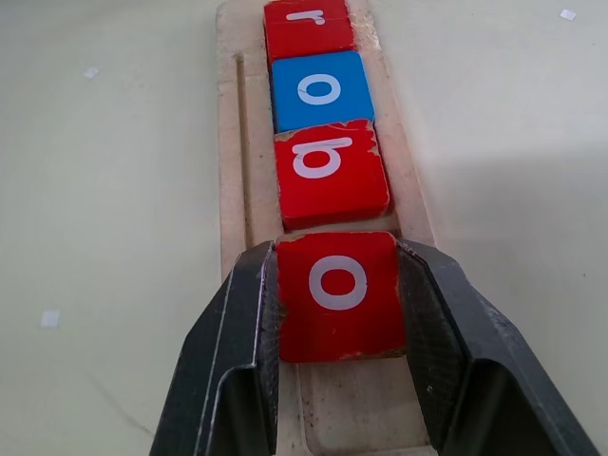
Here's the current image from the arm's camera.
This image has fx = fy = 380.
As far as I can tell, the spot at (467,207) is 11 cm from the camera.
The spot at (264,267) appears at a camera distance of 8 cm.
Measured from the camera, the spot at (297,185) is 11 cm away.
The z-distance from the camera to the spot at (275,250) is 9 cm.
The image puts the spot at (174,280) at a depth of 11 cm.
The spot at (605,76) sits 13 cm from the camera.
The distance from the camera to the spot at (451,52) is 14 cm.
